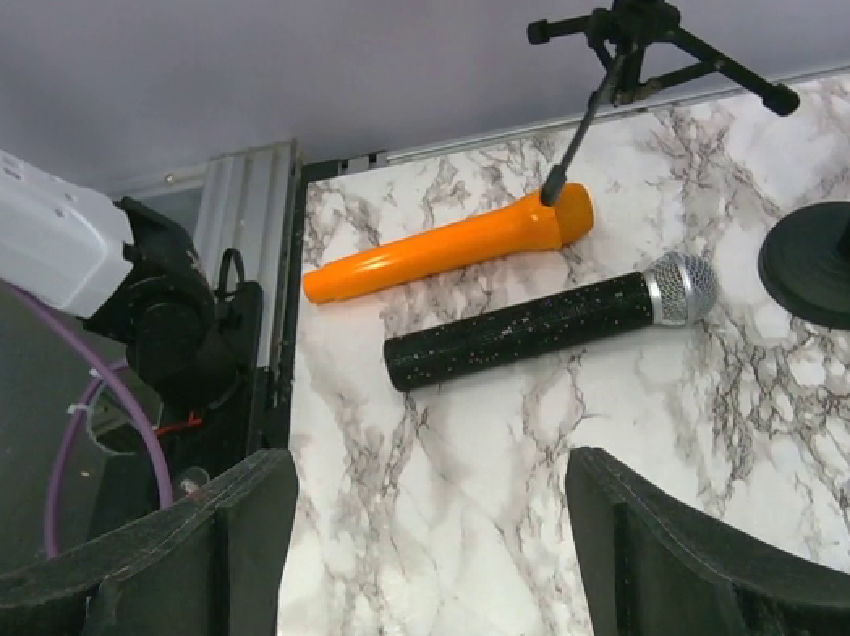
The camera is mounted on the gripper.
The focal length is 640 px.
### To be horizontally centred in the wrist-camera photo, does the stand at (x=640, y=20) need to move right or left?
left

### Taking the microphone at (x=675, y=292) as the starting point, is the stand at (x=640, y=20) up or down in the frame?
up

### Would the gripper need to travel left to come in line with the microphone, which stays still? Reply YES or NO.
NO

